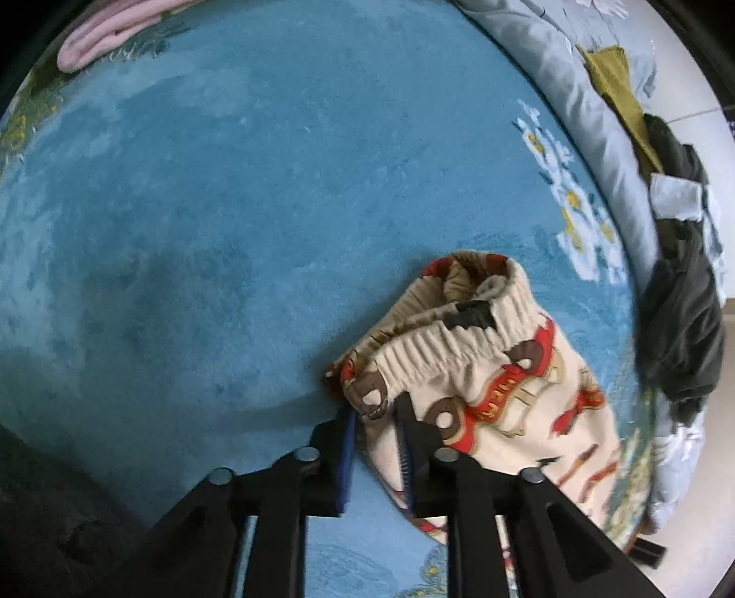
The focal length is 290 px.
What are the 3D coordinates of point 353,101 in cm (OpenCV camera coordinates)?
(-0.9, -12.2, 14.5)

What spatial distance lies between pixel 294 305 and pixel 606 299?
0.294 meters

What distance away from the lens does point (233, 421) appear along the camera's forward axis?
11.1 cm

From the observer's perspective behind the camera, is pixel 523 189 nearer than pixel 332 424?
No

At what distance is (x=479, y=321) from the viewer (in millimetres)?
106

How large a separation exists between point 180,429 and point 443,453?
115mm

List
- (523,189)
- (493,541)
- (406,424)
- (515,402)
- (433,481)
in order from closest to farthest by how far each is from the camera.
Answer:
1. (493,541)
2. (433,481)
3. (406,424)
4. (515,402)
5. (523,189)

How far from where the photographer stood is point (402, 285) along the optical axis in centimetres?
14.3

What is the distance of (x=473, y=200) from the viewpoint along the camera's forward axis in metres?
0.166

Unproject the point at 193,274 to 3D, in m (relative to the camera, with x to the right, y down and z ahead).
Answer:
(-0.078, -0.012, 0.111)

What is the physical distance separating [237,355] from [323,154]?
0.108m

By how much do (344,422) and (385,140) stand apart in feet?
0.488

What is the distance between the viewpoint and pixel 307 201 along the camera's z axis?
131 millimetres

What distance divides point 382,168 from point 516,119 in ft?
0.557

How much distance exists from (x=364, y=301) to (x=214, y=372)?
0.077 m

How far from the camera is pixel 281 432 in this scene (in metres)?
0.117

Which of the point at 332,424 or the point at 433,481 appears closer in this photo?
the point at 433,481

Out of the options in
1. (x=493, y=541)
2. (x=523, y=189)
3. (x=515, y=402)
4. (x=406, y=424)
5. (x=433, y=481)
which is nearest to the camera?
(x=493, y=541)

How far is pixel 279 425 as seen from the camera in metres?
0.117

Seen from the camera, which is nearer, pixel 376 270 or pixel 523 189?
pixel 376 270

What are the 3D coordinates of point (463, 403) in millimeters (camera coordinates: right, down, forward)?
(44, 47, 119)

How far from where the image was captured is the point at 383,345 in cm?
11.2

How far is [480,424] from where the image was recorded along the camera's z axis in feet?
0.399
